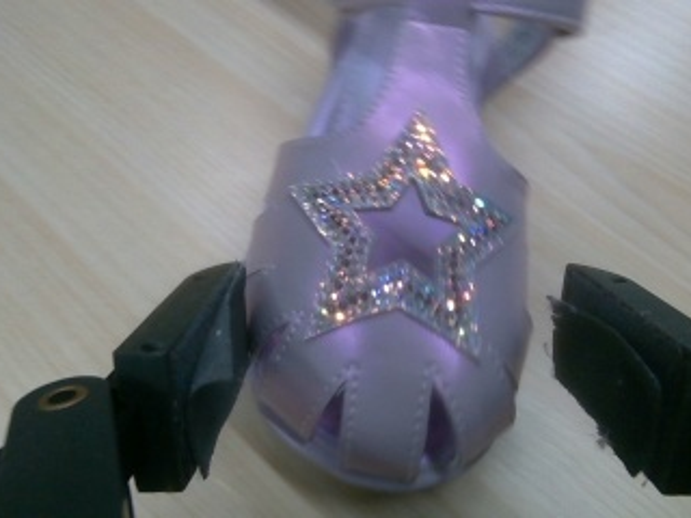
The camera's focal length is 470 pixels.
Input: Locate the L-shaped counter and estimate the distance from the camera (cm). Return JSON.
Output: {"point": null, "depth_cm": null}
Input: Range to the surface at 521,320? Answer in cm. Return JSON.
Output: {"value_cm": 9.0}
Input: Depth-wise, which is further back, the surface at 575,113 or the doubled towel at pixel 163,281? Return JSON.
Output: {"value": null}
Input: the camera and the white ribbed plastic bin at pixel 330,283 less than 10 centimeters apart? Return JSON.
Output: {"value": null}
